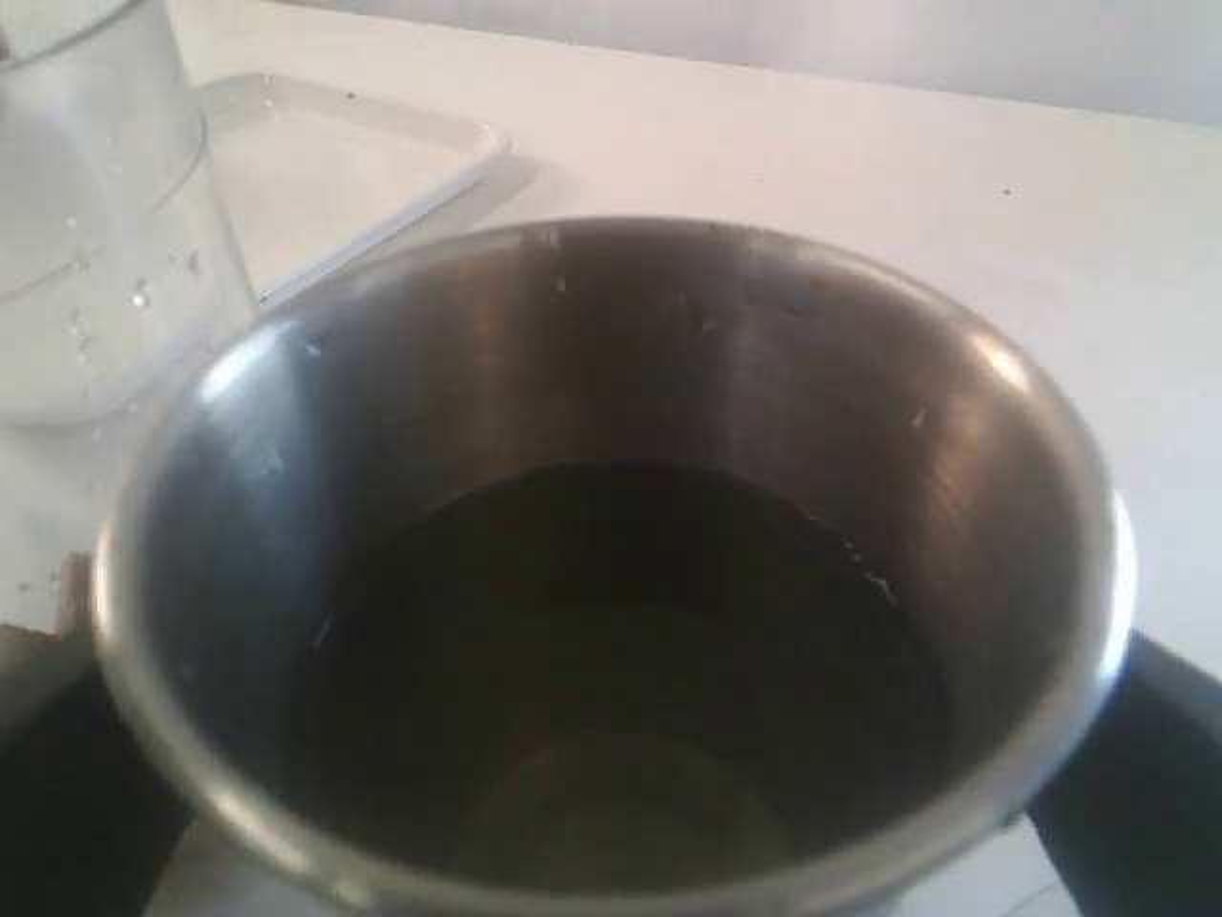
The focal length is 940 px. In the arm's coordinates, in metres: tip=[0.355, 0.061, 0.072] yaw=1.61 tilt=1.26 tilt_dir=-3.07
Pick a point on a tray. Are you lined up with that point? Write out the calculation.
Tray: pixel (325, 170)
Going straight down, the gripper lands: below the image
Offset right in the image ≈ -0.137 m
Offset up in the image ≈ 0.342 m
Image right, in the arm's axes = (cos(yaw), sin(yaw)) = (cos(1.61), sin(1.61)) = (-0.039, 0.999)
Image up, in the arm's axes = (-sin(yaw), cos(yaw)) = (-0.999, -0.039)
Move = offset right × image right + offset up × image up = -0.137 × (-0.039, 0.999) + 0.342 × (-0.999, -0.039) = (-0.336, -0.150) m
Target = tip + move = (0.355, 0.061) + (-0.336, -0.150) = (0.019, -0.089) m
Distance to move = √((-0.336)² + (-0.150)²) = 0.368 m
Lined up (within 0.02 m)? 0.368 ≥ 0.02, so no
